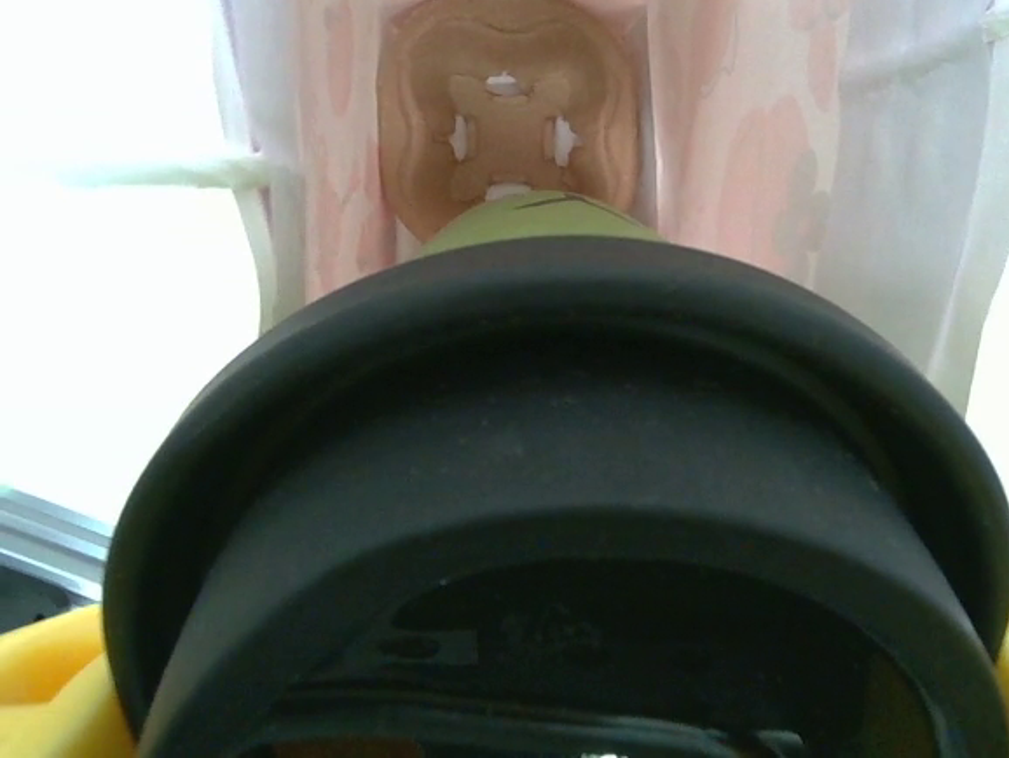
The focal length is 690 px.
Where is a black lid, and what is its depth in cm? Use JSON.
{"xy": [559, 446], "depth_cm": 4.8}
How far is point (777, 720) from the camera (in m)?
0.066
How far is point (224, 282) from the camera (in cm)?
36.7
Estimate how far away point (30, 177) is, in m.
0.367
